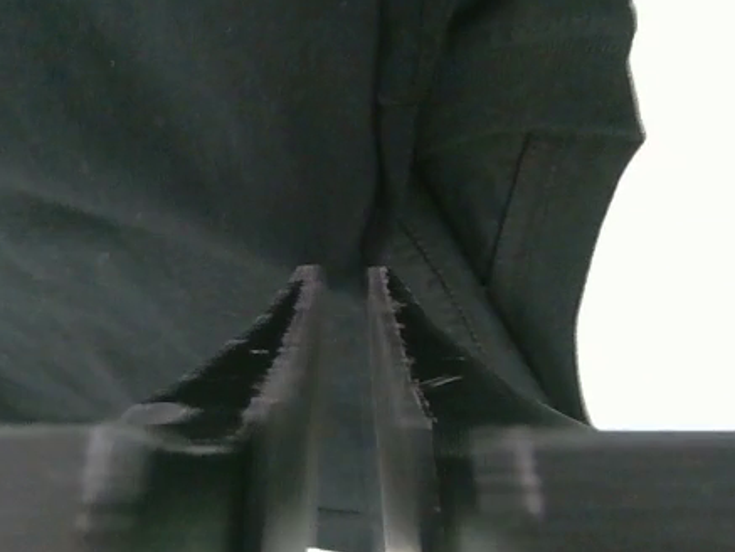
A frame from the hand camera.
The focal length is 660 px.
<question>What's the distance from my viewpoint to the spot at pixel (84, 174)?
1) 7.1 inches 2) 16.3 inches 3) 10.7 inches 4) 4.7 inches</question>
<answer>1) 7.1 inches</answer>
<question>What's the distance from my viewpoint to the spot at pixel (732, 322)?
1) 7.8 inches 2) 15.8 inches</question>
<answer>1) 7.8 inches</answer>
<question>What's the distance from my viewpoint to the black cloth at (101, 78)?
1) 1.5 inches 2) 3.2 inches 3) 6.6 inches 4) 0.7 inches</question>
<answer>3) 6.6 inches</answer>
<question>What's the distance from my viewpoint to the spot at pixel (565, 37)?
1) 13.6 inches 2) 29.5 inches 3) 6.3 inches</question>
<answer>3) 6.3 inches</answer>
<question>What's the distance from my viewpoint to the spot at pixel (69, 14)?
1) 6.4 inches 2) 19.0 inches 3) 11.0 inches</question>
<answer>1) 6.4 inches</answer>
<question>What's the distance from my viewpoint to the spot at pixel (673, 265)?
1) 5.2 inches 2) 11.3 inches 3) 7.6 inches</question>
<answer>3) 7.6 inches</answer>
